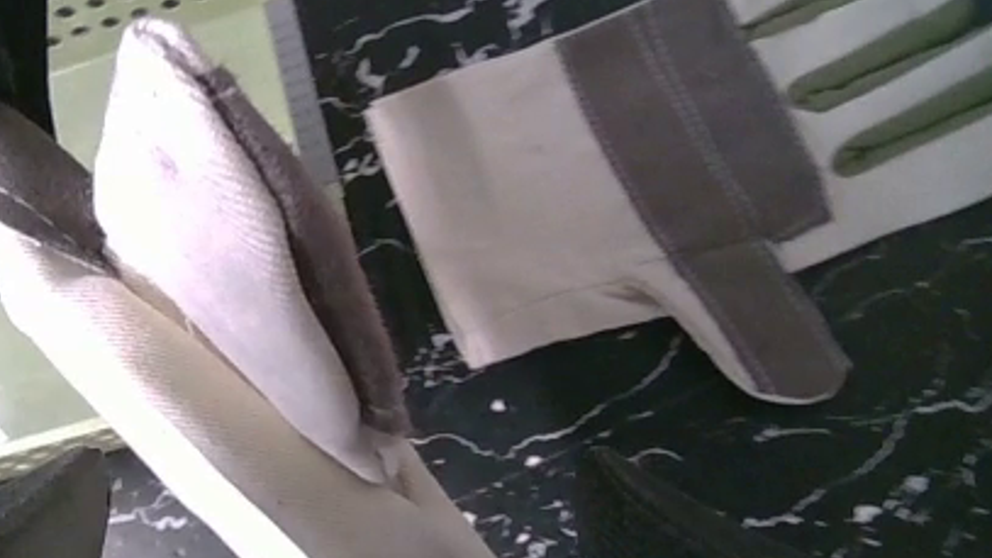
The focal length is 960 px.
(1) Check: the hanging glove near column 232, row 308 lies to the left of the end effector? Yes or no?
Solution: yes
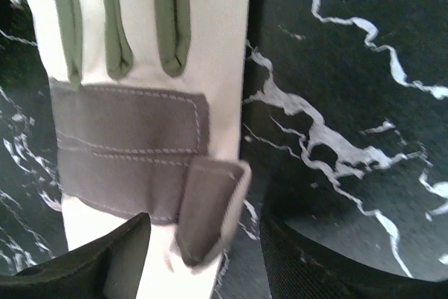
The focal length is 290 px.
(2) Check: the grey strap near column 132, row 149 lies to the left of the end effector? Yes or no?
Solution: yes
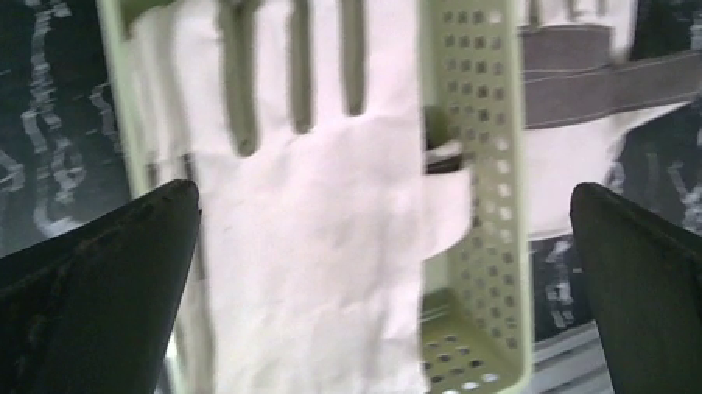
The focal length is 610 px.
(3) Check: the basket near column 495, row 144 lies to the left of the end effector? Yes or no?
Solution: no
